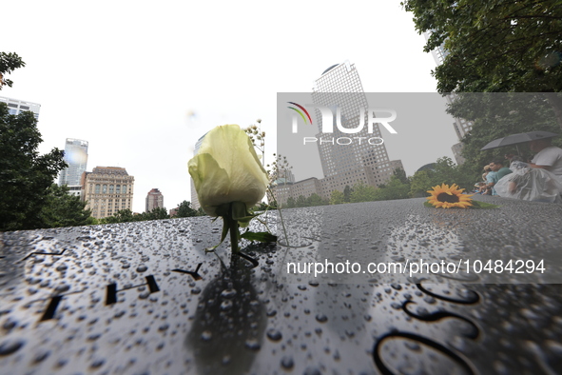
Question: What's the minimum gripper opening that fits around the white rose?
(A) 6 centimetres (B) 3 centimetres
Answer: A

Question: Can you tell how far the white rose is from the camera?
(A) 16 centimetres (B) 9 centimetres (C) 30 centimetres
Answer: A

